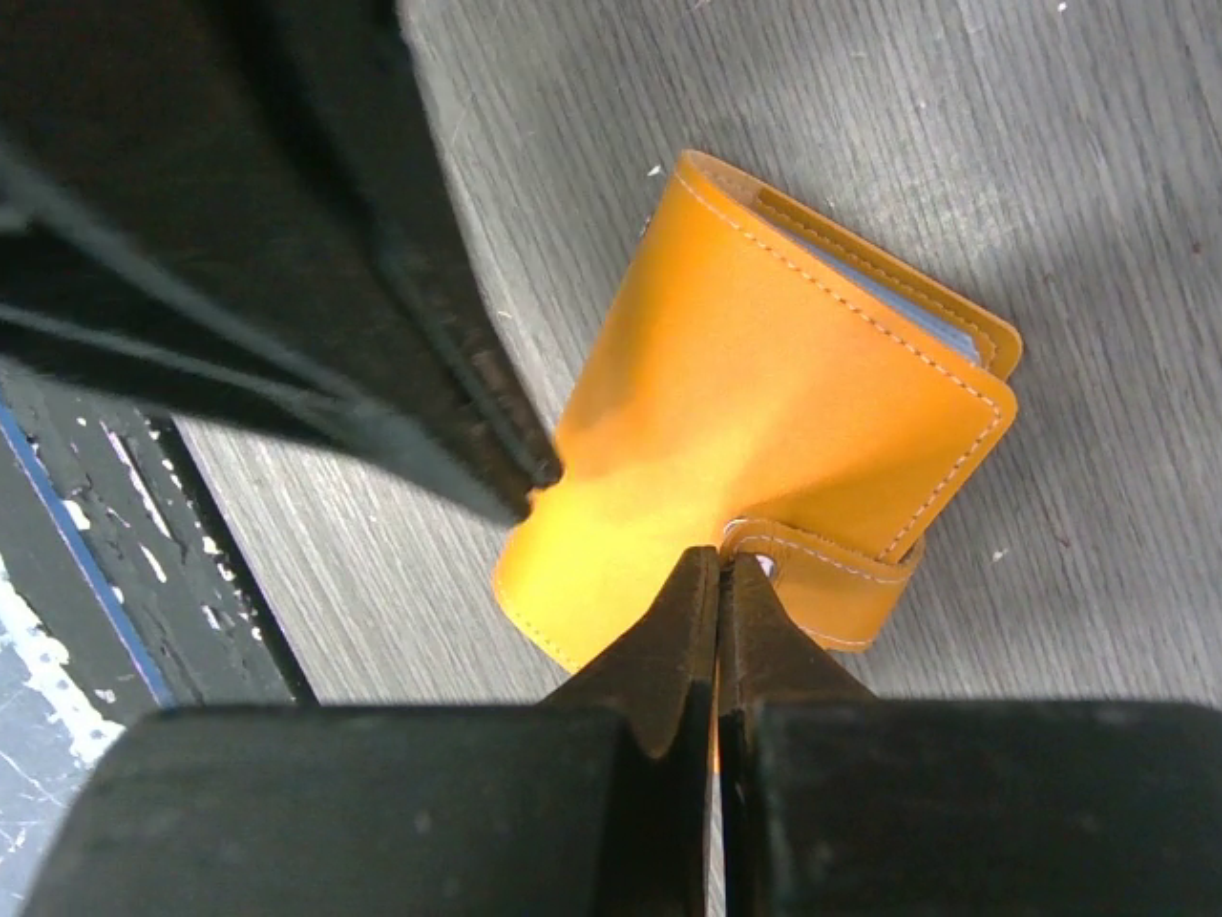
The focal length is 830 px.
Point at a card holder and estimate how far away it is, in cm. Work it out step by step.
Location: (791, 411)
Endpoints: (579, 382), (920, 553)
Apparent size = √((920 - 579)² + (553 - 382)²) = 381 px
Physical size ≈ 7.3 cm
Depth = focal length · physical size / apparent size = 830 · 7.3 / 381 = 15.9 cm
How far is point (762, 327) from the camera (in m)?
0.142
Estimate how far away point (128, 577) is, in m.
0.273
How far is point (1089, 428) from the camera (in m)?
0.153
